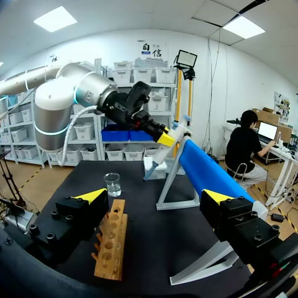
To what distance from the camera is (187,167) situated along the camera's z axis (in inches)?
11.79

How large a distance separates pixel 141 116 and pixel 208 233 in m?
0.399

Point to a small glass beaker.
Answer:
(113, 184)

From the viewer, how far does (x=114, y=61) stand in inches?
76.55

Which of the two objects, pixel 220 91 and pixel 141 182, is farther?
pixel 220 91

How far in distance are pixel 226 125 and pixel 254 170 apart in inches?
45.11

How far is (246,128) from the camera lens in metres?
1.171

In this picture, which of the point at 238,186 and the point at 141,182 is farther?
the point at 141,182

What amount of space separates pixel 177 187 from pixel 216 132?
2.423m

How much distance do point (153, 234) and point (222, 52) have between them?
3.192m

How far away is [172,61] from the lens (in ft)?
6.539

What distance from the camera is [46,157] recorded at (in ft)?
7.162

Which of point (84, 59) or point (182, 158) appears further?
point (84, 59)

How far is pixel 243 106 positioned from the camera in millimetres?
2354

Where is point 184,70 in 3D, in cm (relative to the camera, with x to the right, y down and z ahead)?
(51.1, -117.7, 164.4)

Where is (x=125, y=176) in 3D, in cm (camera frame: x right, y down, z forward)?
(-12.2, 14.1, 65.1)

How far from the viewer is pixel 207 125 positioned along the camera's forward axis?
245.1 centimetres

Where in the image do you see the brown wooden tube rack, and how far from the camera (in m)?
(113, 246), 0.225 m

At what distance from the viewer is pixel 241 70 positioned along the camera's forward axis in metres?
2.032
